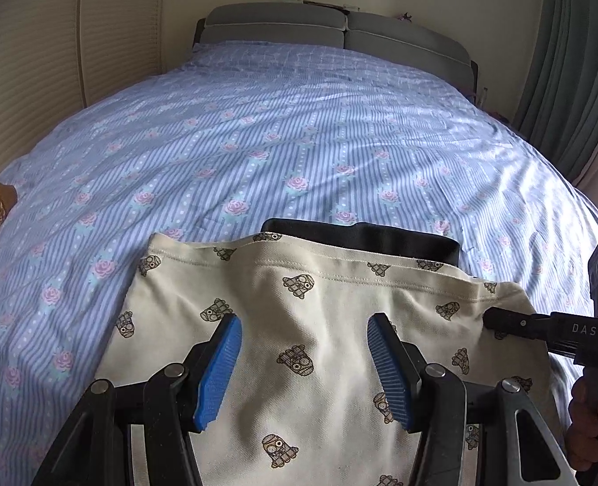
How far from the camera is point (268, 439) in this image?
0.408 feet

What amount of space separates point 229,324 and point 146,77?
7.312 ft

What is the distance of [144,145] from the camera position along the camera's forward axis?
0.339 meters

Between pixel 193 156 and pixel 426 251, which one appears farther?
pixel 193 156

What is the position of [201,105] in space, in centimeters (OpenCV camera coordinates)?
(-19.7, -27.5, 47.0)

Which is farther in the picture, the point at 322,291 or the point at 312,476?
the point at 322,291

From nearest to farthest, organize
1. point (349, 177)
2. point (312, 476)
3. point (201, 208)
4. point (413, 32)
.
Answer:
point (312, 476) < point (201, 208) < point (349, 177) < point (413, 32)

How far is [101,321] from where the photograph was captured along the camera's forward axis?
0.160m

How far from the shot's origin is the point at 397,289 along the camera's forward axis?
0.632 feet

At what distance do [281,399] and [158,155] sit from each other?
1.057ft

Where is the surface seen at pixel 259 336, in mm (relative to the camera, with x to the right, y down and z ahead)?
(-25, 59, 165)

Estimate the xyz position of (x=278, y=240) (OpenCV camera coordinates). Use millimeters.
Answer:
(-14, -2, 186)

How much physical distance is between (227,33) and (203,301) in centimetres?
175.1

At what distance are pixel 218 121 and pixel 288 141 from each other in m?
0.148

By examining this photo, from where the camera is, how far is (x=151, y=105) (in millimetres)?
483

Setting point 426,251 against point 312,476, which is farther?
point 426,251

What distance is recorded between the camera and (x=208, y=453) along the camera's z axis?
11.4cm

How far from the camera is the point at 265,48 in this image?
1071mm

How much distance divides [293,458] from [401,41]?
1899 millimetres

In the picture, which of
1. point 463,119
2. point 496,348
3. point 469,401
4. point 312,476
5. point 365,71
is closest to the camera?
point 469,401

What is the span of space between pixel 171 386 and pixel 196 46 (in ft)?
6.167

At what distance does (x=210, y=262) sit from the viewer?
0.659 feet

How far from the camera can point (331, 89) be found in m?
0.628
